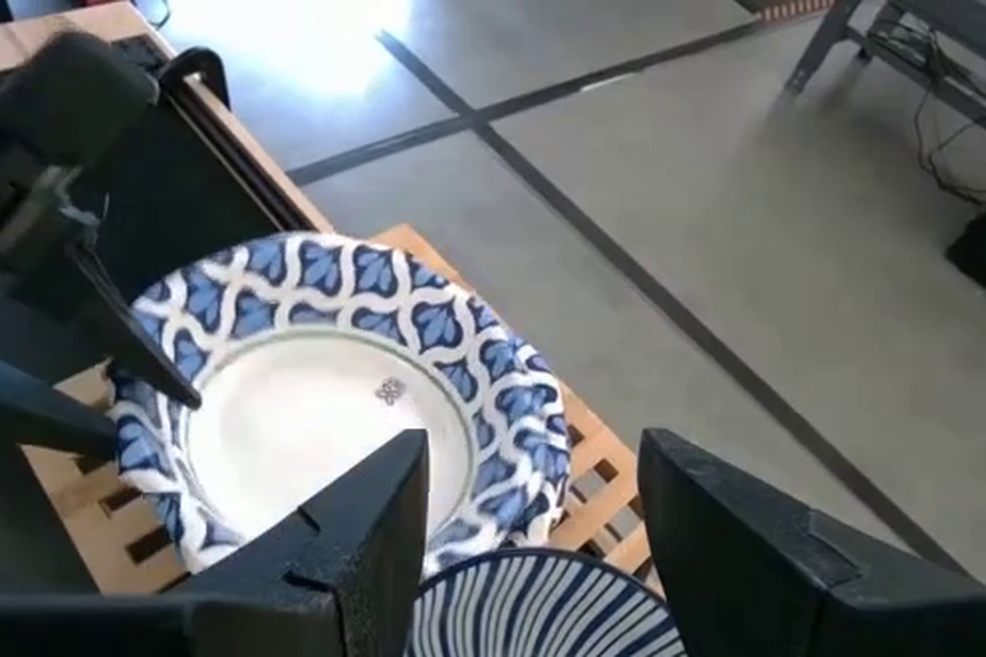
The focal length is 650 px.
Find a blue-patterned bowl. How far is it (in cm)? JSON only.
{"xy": [336, 348], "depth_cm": 34.5}
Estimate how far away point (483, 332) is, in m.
0.329
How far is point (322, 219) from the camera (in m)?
0.643
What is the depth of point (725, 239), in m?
2.089
